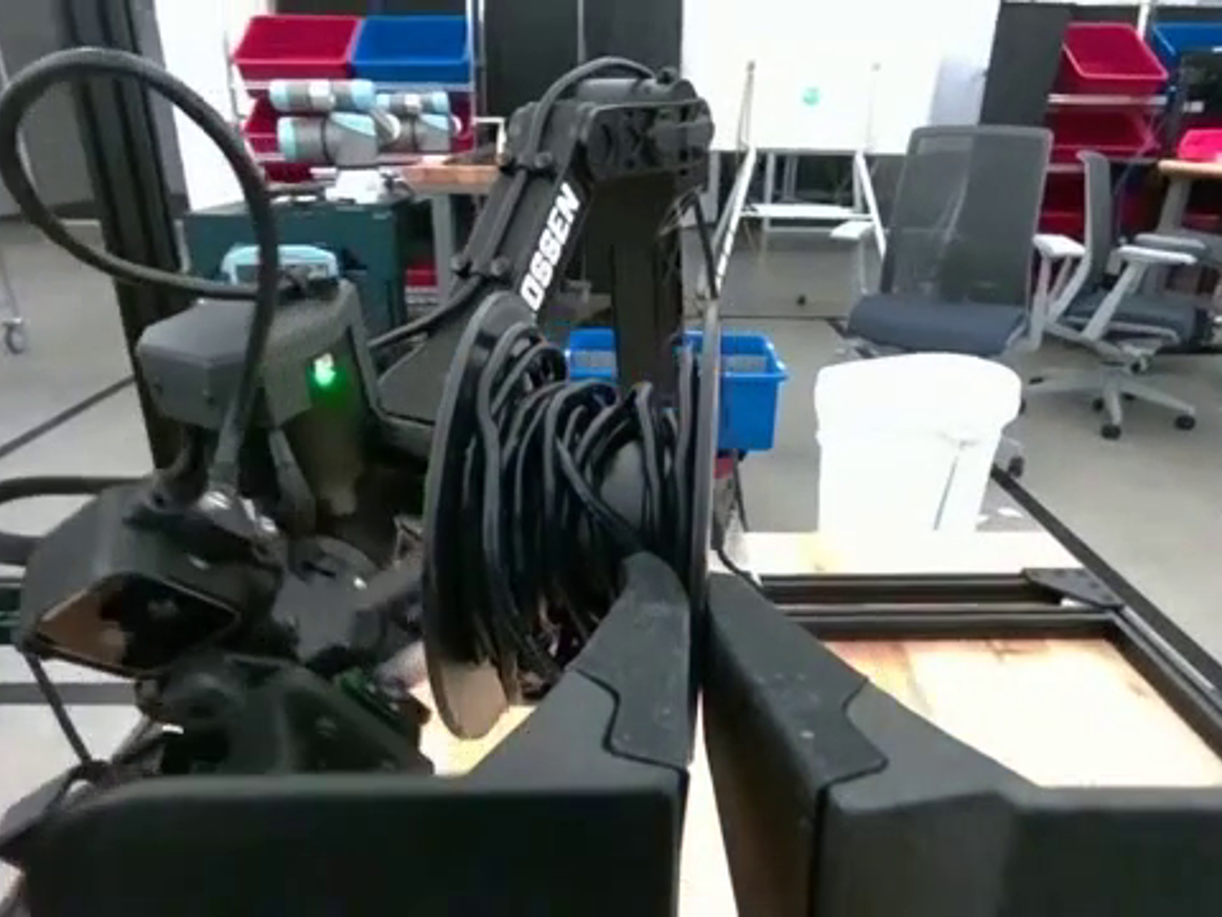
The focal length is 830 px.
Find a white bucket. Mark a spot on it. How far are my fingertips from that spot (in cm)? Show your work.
Where the fingertips would meet: at (695, 602), depth ~ 10.9 cm
White bucket: at (920, 408), depth ~ 167.5 cm
Forward = object depth - fingertip depth = 167.5 - 10.9 = 156.6 cm
Right of the fingertips ~ 61.2 cm
Down from the fingertips ~ -12.7 cm
Straight-line distance = sqrt(forward**2 + right**2 + down**2) = sqrt(156.6**2 + 61.2**2 + (-12.7)**2) = 168.6 cm
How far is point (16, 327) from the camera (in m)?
3.867
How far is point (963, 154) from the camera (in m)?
2.789
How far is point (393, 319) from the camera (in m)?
2.400
